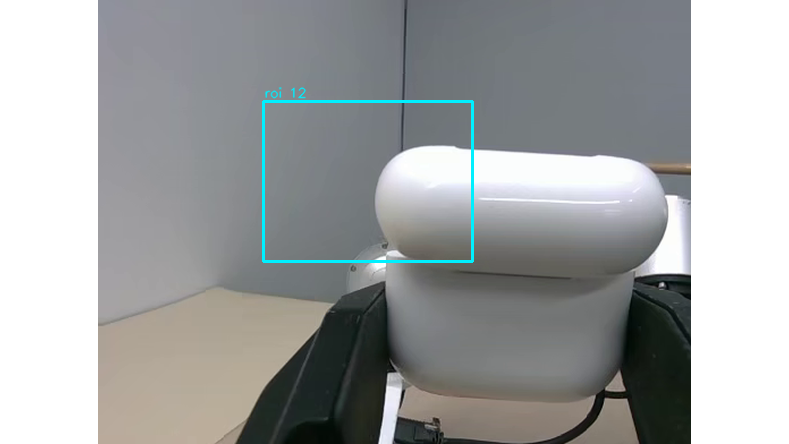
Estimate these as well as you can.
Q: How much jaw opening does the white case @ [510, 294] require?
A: 5 cm
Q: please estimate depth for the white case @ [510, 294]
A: 8 cm
